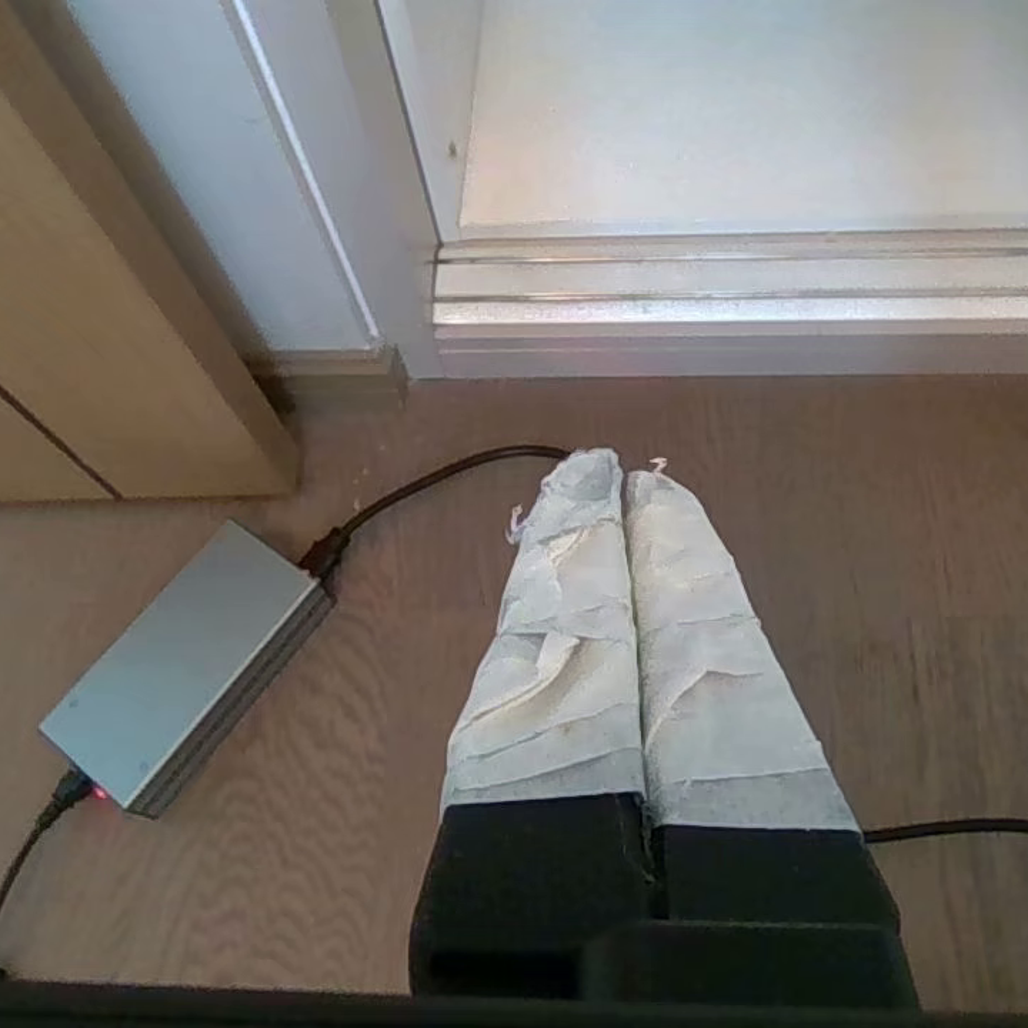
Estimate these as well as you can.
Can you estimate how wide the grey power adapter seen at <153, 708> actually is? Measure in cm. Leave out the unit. 10.8
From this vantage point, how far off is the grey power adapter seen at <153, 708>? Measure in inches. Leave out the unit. 26.6
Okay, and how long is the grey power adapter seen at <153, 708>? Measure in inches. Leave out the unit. 8.0
